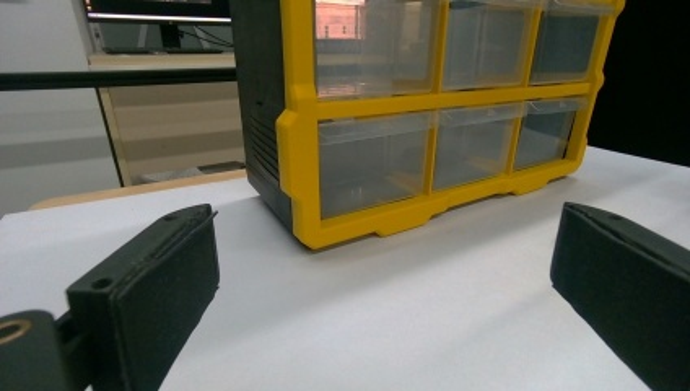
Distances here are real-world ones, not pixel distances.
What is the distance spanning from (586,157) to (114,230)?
24.80 inches

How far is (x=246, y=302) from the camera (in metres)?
0.24

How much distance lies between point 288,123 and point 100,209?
0.27m

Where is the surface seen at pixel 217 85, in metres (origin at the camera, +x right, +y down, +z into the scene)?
(-0.497, -0.428, 1.367)

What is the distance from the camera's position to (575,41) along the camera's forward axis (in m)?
0.38

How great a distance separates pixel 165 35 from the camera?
1.59 meters

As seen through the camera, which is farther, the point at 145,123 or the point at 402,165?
the point at 145,123

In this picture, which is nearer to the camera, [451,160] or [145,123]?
[451,160]

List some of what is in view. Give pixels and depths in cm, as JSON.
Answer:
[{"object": "cabinet", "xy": [432, 121], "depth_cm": 30.2}]

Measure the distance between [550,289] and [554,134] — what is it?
0.24m

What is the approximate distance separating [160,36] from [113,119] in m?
0.61

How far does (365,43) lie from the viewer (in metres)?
0.25

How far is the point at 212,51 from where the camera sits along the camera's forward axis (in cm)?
153.6

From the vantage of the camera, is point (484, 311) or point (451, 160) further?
point (451, 160)

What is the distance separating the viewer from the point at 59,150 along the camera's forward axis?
3.796 ft

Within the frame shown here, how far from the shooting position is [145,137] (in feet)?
4.25

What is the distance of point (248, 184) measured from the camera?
0.43 m

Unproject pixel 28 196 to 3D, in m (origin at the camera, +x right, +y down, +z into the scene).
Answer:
(-1.043, 0.002, 1.154)
